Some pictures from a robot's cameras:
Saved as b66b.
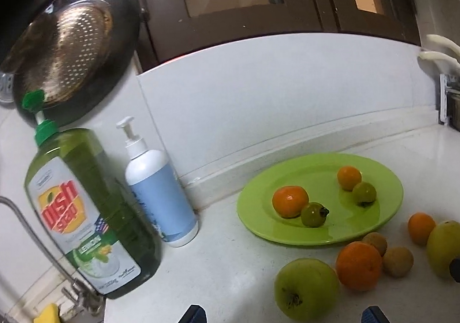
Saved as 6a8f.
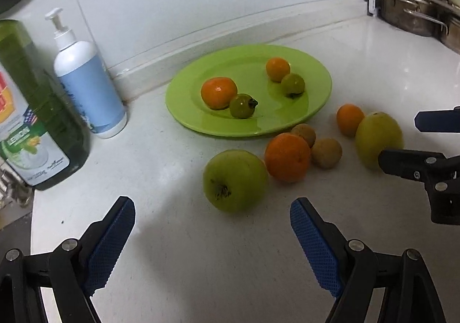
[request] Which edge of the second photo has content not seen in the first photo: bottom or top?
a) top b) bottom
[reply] b)
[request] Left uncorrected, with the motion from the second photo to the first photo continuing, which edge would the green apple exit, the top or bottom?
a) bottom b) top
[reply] a)
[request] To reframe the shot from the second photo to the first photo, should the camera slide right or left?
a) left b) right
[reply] a)
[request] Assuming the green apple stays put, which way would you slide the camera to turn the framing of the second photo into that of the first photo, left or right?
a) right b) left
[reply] b)
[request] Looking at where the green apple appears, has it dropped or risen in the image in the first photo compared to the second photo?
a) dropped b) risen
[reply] a)
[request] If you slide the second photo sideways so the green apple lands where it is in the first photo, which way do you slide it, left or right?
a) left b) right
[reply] b)
